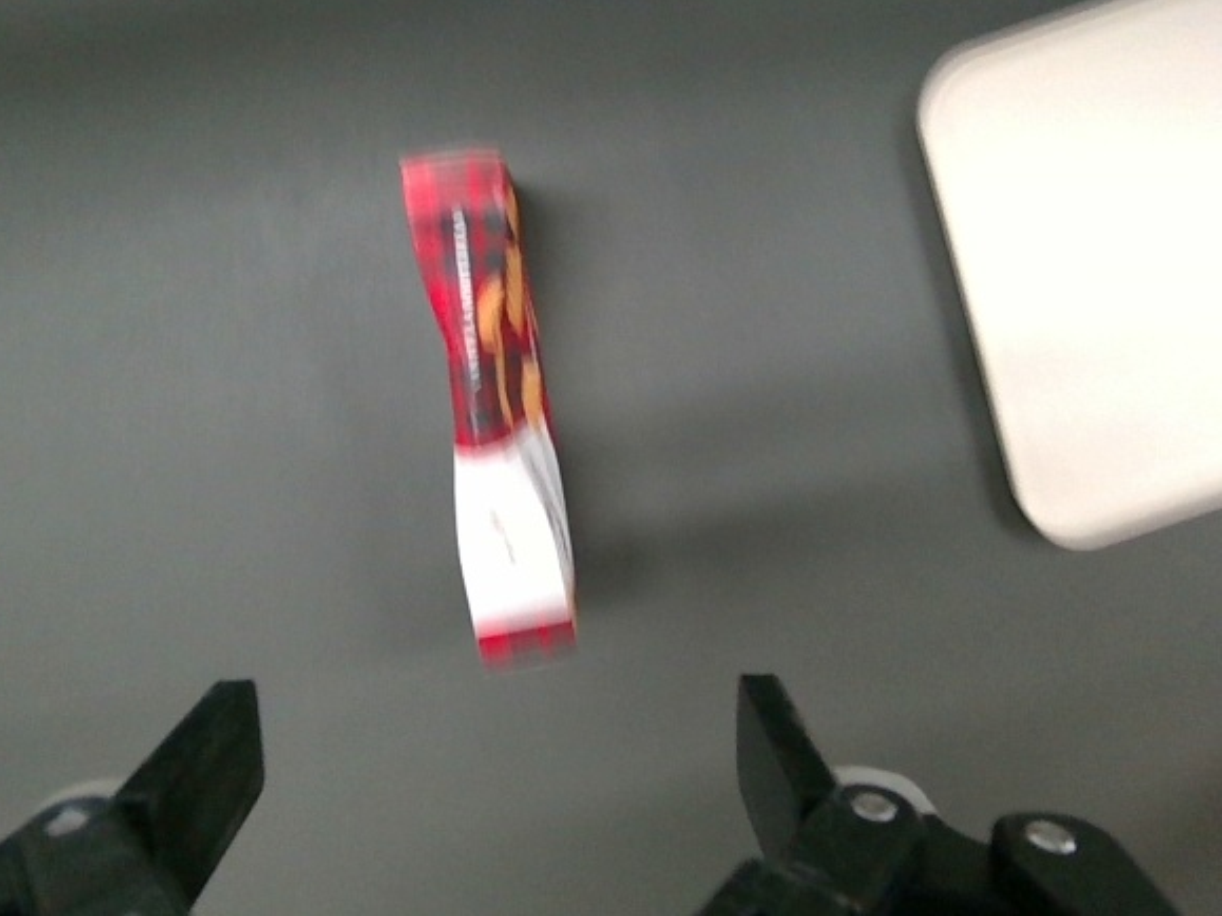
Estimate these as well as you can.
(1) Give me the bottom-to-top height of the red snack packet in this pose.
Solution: I'd say 10.3 cm.
